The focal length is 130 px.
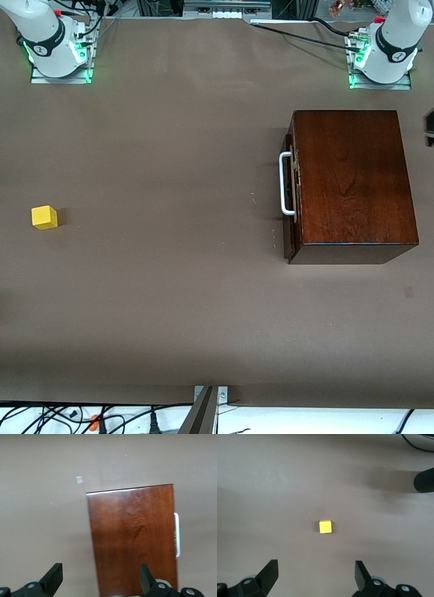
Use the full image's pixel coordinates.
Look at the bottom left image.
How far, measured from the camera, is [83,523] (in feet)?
1.983

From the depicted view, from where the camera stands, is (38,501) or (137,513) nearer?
(137,513)

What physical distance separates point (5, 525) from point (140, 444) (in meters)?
0.710

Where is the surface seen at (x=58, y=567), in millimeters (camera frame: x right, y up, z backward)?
(-54, -54, -140)

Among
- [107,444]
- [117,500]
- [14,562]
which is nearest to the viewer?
[117,500]

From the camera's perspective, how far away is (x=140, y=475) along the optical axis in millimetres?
578

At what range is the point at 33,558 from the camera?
0.623 meters

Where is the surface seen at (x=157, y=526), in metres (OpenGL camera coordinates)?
(0.144, -0.029, -0.393)

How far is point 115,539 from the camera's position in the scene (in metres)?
0.397

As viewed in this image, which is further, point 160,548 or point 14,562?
point 14,562

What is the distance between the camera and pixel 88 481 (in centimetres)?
58.1

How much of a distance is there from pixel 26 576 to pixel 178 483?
33.11 inches

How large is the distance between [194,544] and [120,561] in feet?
1.386

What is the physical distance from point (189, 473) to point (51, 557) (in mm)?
740

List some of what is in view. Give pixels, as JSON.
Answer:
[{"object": "handle", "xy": [177, 534]}]

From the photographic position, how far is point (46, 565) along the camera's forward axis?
0.628 metres

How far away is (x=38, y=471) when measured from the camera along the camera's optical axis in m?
0.575

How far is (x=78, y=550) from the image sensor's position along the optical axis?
0.619m
